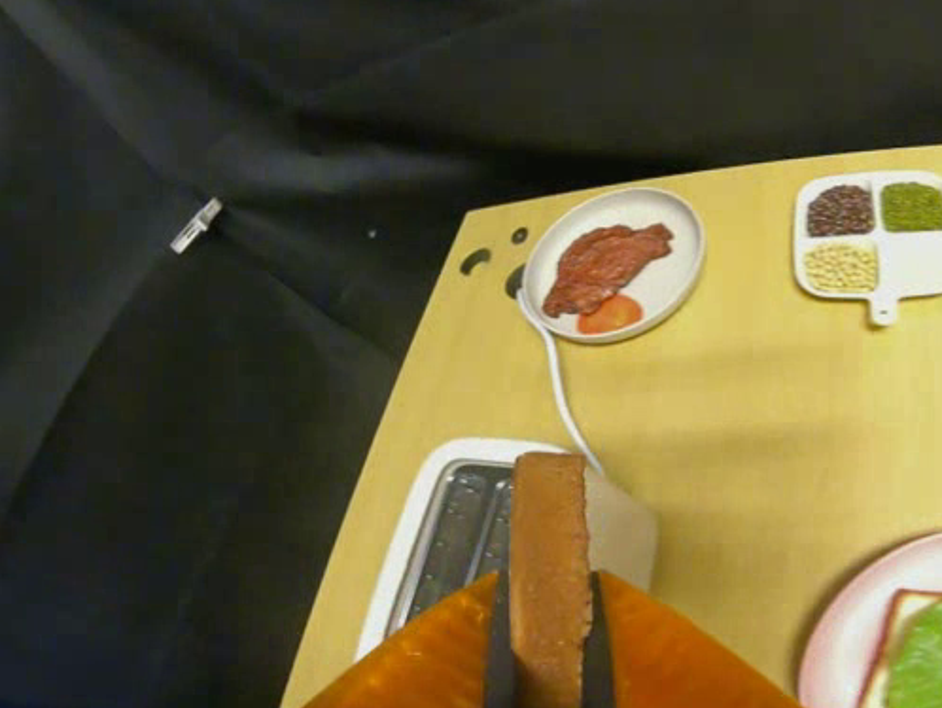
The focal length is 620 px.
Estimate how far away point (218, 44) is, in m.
0.640
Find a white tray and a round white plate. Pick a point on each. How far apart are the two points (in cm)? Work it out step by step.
White tray: pixel (924, 256), depth ≈ 47.8 cm
Round white plate: pixel (638, 205), depth ≈ 68.6 cm
Difference across the image ≈ 25.0 cm
Depth difference = 68.6 - 47.8 = 20.8 cm
Total distance = √(difference across the image² + depth difference²) = √(25.0² + 20.8²) = 32.5 cm
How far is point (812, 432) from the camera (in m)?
0.459
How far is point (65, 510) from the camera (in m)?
0.609
